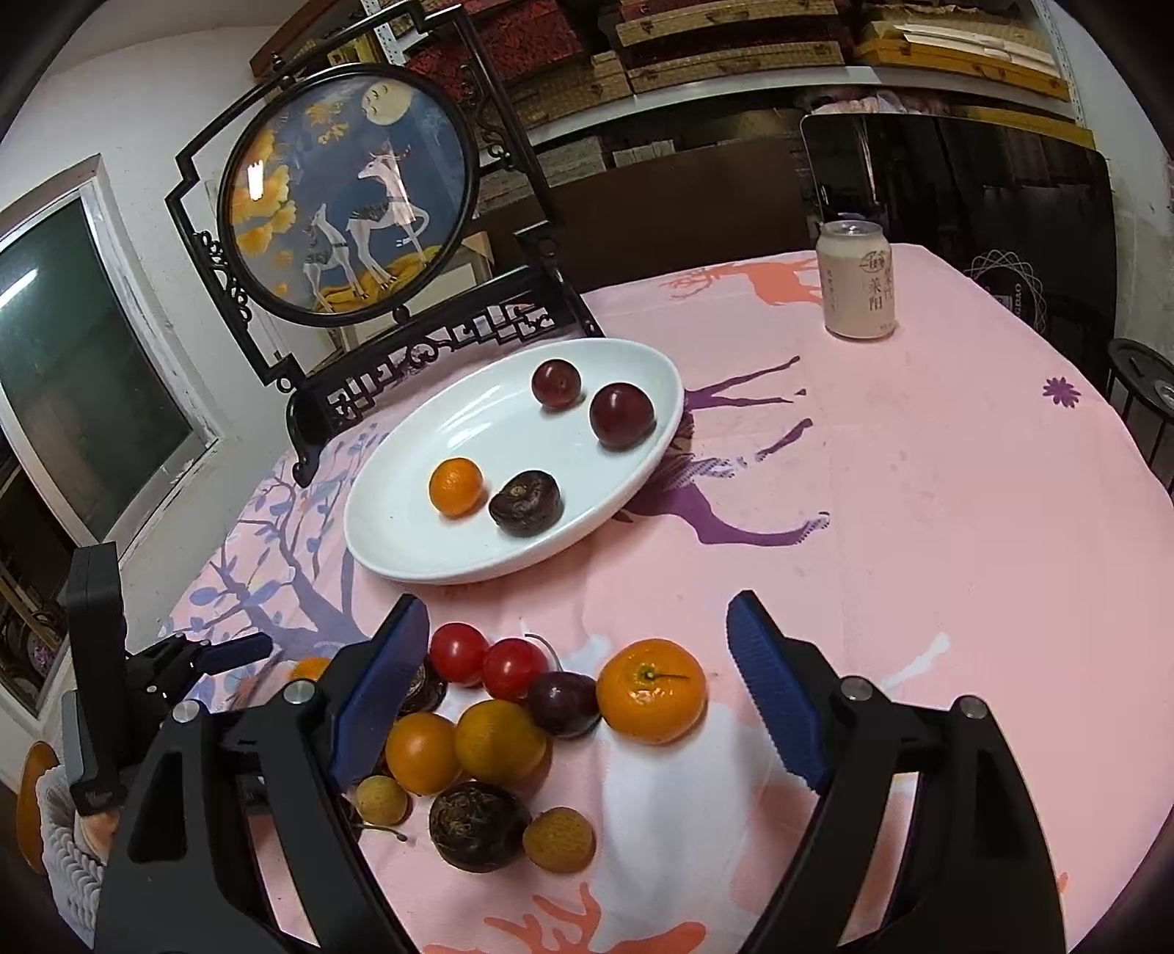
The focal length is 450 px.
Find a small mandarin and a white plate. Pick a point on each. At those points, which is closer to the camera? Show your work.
Small mandarin: at (456, 486), depth ~ 27.8 cm
White plate: at (469, 418), depth ~ 39.3 cm
Comparison: 27.8 < 39.3
Answer: small mandarin
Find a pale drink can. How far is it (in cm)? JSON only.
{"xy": [858, 279], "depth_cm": 26.8}
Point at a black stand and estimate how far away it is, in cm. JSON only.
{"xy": [352, 198], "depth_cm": 36.5}
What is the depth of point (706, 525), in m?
0.227
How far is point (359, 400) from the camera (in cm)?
50.5
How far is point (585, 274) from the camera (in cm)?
110.6
